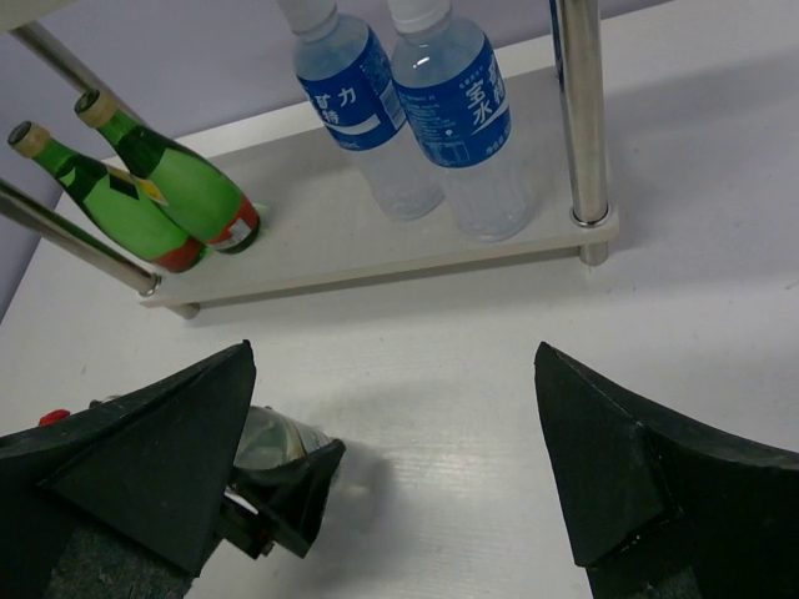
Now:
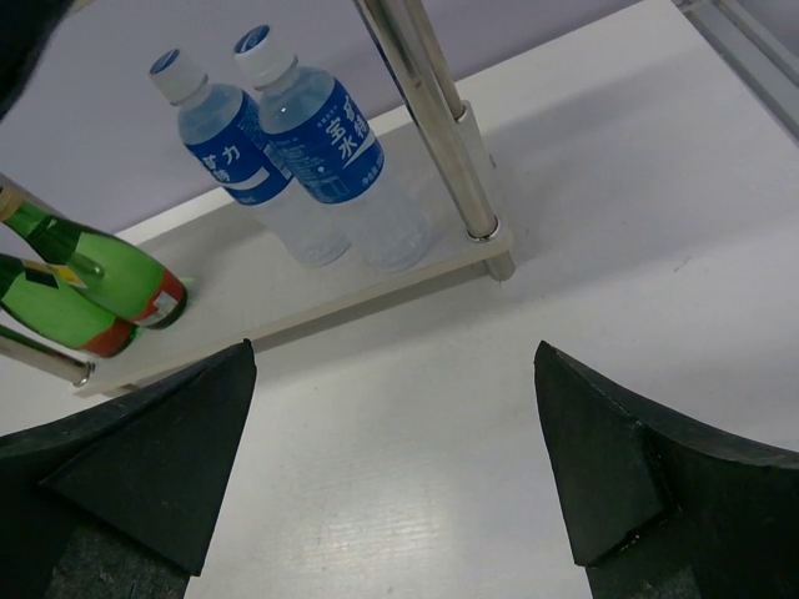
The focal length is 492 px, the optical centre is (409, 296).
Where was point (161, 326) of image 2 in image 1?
[231, 251]
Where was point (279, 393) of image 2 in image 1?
[343, 337]
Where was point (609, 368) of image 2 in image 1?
[694, 380]
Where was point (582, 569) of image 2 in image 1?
on the gripper
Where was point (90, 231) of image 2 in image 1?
[175, 147]
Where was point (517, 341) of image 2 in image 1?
[599, 331]
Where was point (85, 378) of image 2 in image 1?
[151, 290]
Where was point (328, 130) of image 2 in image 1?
[469, 93]
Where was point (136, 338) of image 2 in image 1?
[205, 258]
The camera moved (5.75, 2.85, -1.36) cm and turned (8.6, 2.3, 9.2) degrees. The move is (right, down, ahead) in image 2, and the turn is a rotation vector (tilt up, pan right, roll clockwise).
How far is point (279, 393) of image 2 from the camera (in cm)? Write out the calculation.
Match in image 1: (343, 337)
Lens distortion: small
Corrected for the turn = (343, 337) rotated by (-8.6, -2.3, -9.2) degrees = (335, 425)
Parallax in x = 335 - 279 = 56 px
Pixels from centre = 335 - 409 = -74 px
Depth = (focal length · move right - pixels from centre · move ahead) / parallax = (492 · 5.75 - (-74) · (-1.36)) / 56 = (2829 - 100.64) / 56 = 2728.36 / 56 = 48.7 cm
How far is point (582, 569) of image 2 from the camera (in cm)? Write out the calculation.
Match in image 1: it moves with the camera, so can't triangulate
Depth ≈ 10.7 cm
